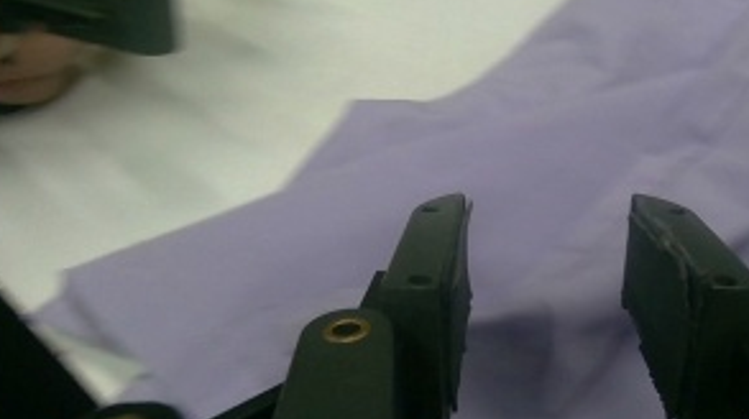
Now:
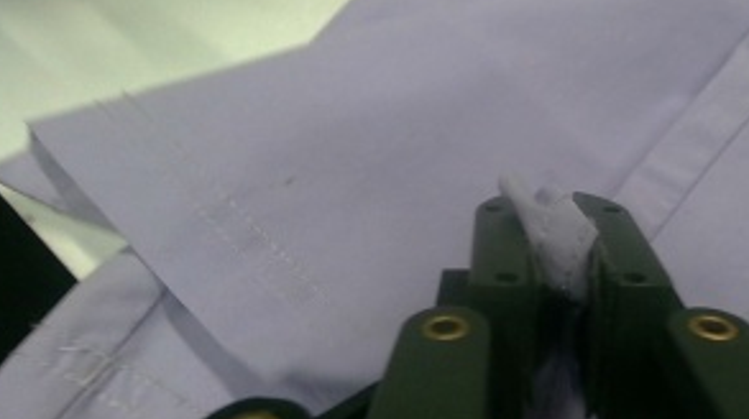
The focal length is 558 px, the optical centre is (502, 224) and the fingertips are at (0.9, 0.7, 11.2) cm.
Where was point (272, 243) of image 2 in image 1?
[261, 360]
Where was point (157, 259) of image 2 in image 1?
[170, 378]
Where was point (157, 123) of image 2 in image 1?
[168, 264]
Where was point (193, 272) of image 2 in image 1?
[199, 387]
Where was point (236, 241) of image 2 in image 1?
[232, 360]
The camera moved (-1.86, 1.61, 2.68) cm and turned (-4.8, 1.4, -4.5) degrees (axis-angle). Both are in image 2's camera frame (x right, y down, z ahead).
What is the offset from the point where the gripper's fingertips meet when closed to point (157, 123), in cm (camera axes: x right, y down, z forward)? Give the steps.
In image 1: (168, 264)
Lens distortion: small
Without the rotation = (168, 264) rotated by (4.8, -1.4, 4.5) degrees = (149, 190)
Parallax in y = 190 - 123 = 67 px
Pixels from centre = 190 - 224 = -34 px
Depth = (focal length · move down - pixels from centre · move ahead) / parallax = (558 · 1.61 - (-34) · 2.68) / 67 = (898.38 - (-91.12)) / 67 = 989.5 / 67 = 14.8 cm
Right of the camera = (x - centre x) · depth / focal length = (157 - 502) · 14.8 / 558 = -9.2 cm
Down from the camera = (y - centre y) · depth / focal length = (123 - 224) · 14.8 / 558 = -2.7 cm
From the fingertips = (right, down, depth) - fingertips = (-9.2, -2.7, 14.8) - (0.9, 0.7, 11.2) = (-10.1, -3.4, 3.6) cm
Is that point where the fingertips would close? no
